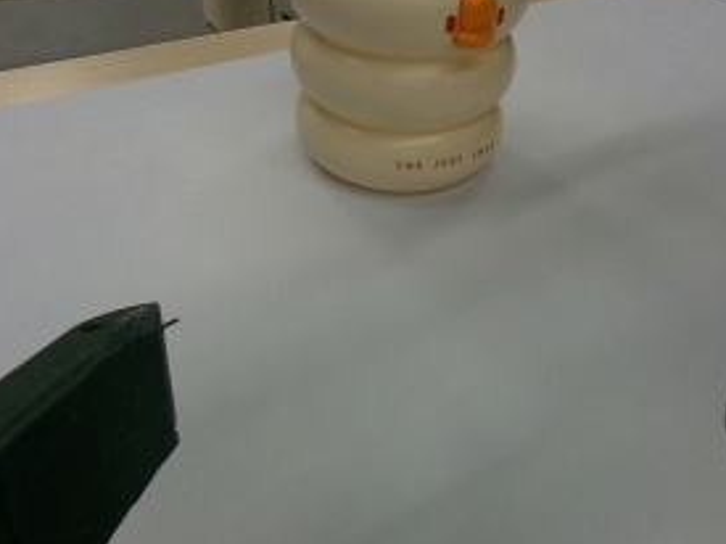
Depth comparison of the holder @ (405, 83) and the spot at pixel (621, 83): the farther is the spot at pixel (621, 83).
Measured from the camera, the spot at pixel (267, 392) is 19.6 centimeters away.
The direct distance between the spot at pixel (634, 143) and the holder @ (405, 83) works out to 16.2 centimeters.
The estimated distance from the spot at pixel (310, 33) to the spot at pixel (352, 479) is 18.0 centimeters.
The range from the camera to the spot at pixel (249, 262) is 24.1 centimeters.
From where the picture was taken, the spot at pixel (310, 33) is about 24.6 centimeters away.
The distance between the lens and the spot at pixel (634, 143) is 31.8 centimeters.
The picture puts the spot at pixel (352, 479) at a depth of 17.3 centimeters.
